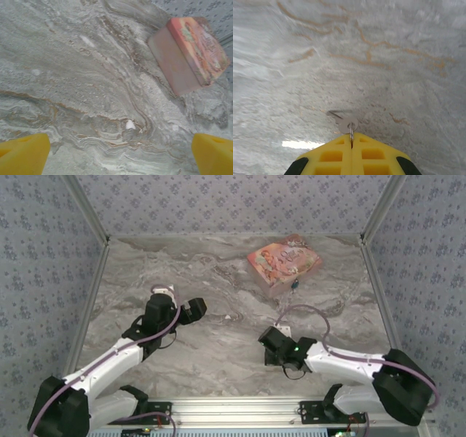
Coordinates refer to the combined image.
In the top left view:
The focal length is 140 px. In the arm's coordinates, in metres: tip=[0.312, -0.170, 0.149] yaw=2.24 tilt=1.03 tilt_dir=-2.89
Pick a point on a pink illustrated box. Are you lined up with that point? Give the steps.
Pink illustrated box: pixel (189, 51)
Going straight down, the gripper lands at: (65, 149)
Error right in the image ≈ 0.211 m
Error up in the image ≈ 0.203 m
Image right, in the arm's axes = (cos(yaw), sin(yaw)) = (cos(2.24), sin(2.24)) = (-0.620, 0.784)
Image up, in the arm's axes = (-sin(yaw), cos(yaw)) = (-0.784, -0.620)
Move = error right × image right + error up × image up = 0.211 × (-0.620, 0.784) + 0.203 × (-0.784, -0.620) = (-0.290, 0.040) m
Goal = tip + move = (0.312, -0.170) + (-0.290, 0.040) = (0.022, -0.130) m
Length of the move = √((-0.290)² + 0.040²) = 0.293 m
Lined up (within 0.02 m)? 0.293 ≥ 0.02, so no
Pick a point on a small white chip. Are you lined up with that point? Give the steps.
Small white chip: pixel (130, 125)
Going straight down, the gripper lands at: (65, 149)
Error right in the image ≈ 0.110 m
Error up in the image ≈ 0.046 m
Image right, in the arm's axes = (cos(yaw), sin(yaw)) = (cos(2.24), sin(2.24)) = (-0.620, 0.784)
Image up, in the arm's axes = (-sin(yaw), cos(yaw)) = (-0.784, -0.620)
Move = error right × image right + error up × image up = 0.110 × (-0.620, 0.784) + 0.046 × (-0.784, -0.620) = (-0.104, 0.058) m
Goal = tip + move = (0.312, -0.170) + (-0.104, 0.058) = (0.208, -0.112) m
Length of the move = √((-0.104)² + 0.058²) = 0.119 m
Lined up (within 0.02 m)? 0.119 ≥ 0.02, so no
